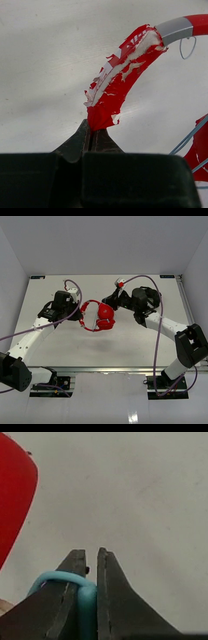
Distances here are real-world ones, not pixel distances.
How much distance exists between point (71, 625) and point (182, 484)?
0.38 m

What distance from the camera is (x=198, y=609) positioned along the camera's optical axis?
37.1 cm

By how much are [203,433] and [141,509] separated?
12.5 cm

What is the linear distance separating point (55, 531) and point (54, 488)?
5.9 centimetres

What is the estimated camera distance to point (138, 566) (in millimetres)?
402

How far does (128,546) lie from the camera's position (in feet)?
1.36

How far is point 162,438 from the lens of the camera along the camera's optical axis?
48.6cm

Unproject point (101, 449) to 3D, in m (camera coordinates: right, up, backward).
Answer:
(-0.002, 0.101, -0.492)

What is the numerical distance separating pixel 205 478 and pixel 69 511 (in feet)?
0.49

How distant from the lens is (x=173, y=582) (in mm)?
388

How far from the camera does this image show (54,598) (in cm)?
9.9

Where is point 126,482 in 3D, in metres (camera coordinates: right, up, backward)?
(0.025, 0.059, -0.460)

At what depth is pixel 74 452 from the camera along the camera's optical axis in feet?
1.63

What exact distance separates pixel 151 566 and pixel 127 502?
8.0 cm

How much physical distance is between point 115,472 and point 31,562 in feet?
0.45

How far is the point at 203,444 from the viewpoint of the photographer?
47.2 centimetres

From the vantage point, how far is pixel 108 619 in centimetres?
8.7

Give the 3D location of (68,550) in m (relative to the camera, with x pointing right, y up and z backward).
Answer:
(-0.035, -0.014, -0.425)
